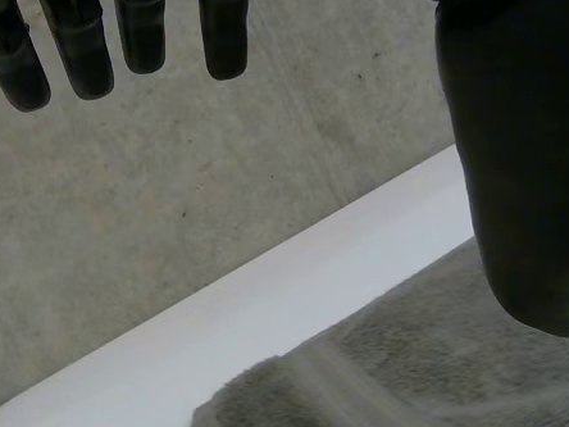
- How far into the scene is the spot at (185,41), counting from the camera, in inches? Leave out the unit.
= 25.7
- How far into the scene is the spot at (190,64), counting from the camera, in inches? Leave out the unit.
= 25.8
- How far into the scene is the spot at (304,128), counting from the camera, in inches? Leave out the unit.
= 27.8
- How far into the scene is the spot at (224,168), counting from the camera, in inches? Leave out the unit.
= 26.6
- How far into the scene is the spot at (44,269), counting from the camera, in inches? Leave out the unit.
= 24.2
- How far into the scene is the spot at (329,109), counting from the camera, in inches? Leave out the unit.
= 28.2
- Estimate depth: the spot at (117,128). I need it in inches. Leave out the unit.
= 24.9
